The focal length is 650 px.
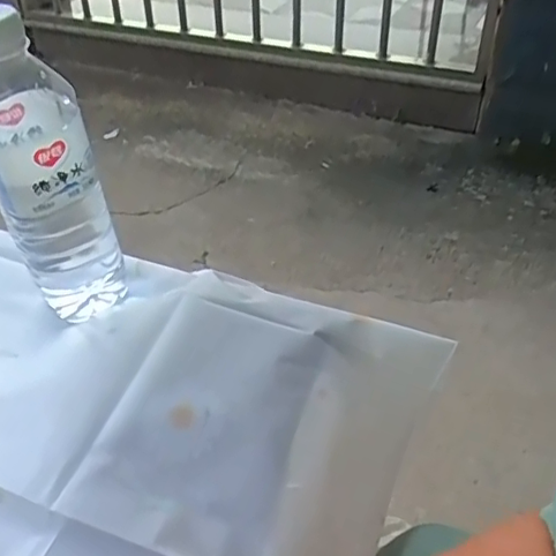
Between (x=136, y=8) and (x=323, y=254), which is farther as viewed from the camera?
(x=136, y=8)

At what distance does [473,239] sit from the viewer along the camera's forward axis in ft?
4.467

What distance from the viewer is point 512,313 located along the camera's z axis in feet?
3.903

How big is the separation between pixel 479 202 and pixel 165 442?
1.190 m

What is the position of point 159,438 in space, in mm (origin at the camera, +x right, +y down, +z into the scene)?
(-69, 93, 374)

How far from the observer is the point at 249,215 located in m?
1.420

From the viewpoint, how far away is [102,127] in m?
1.767

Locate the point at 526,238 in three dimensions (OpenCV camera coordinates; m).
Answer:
(0.501, -0.081, 1.338)

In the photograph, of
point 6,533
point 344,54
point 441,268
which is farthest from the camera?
point 344,54

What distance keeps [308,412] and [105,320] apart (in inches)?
6.29

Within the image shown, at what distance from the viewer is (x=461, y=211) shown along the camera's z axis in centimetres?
141.4

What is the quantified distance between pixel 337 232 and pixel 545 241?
1.353 ft

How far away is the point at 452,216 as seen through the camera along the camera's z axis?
1.408 meters

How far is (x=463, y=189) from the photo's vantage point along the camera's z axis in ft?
4.813

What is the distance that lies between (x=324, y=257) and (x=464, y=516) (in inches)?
22.58

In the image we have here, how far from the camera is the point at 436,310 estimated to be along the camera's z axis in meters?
1.204

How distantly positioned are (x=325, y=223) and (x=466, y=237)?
29.2cm

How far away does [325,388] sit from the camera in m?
0.406

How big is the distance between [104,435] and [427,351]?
218 mm

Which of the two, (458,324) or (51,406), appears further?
(458,324)

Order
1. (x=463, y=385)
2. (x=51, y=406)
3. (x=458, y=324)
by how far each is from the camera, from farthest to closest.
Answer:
1. (x=458, y=324)
2. (x=463, y=385)
3. (x=51, y=406)

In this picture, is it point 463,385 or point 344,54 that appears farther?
point 344,54

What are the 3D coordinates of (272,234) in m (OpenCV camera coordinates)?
(-0.012, -0.092, 1.373)
